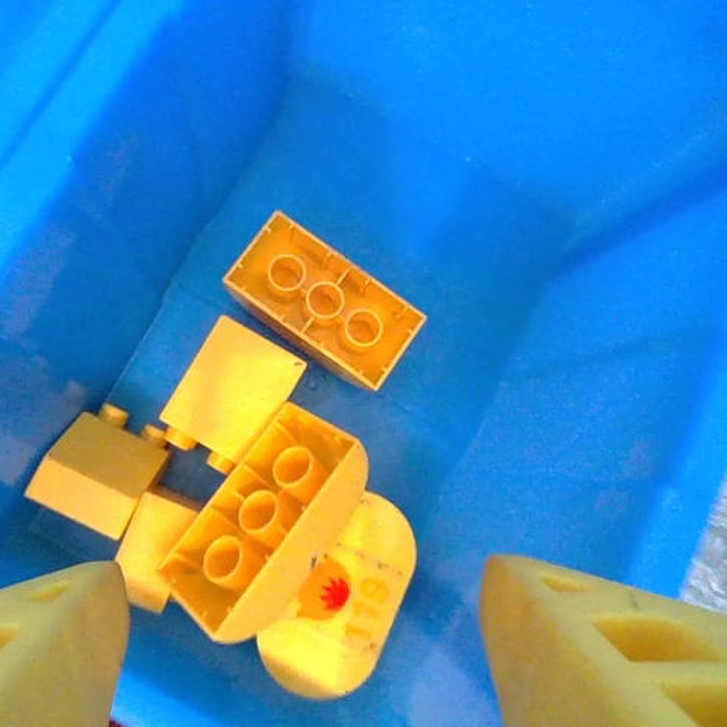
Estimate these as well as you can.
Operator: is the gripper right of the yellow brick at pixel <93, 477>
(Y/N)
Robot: Y
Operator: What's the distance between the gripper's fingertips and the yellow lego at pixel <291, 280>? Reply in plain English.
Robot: It's 13.2 centimeters.
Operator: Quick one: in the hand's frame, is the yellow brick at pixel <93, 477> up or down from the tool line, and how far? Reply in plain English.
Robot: Go 3.5 centimeters down.
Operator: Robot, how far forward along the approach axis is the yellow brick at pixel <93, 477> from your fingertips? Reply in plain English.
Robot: 7.8 centimeters forward.
